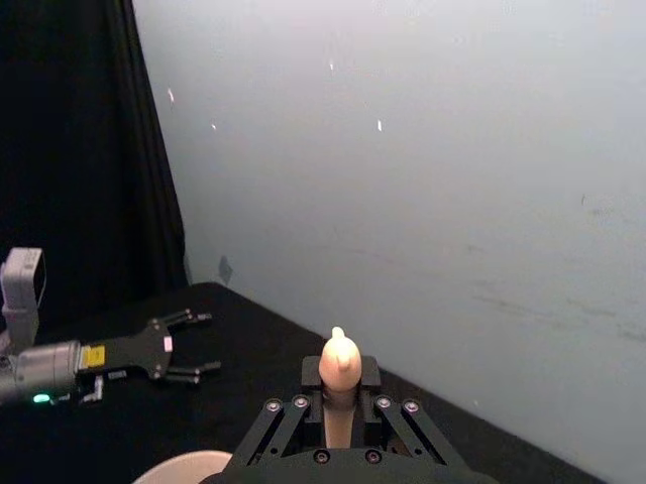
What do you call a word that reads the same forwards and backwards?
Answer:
A word that reads the same in both directions is called a palindrome.
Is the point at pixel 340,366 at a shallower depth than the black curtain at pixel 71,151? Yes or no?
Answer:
Yes
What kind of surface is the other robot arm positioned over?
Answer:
It is positioned over a black, dark-covered surface.
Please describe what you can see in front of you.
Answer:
My black gripper is holding a pale, beige object with a rounded, pointed tip, and part of a light-coloured round object shows below. Another robotic gripper with a yellow label and a green light is on the left. A plain grey wall and a dark curtain are in the background.
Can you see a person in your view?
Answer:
No, nobody is visible.
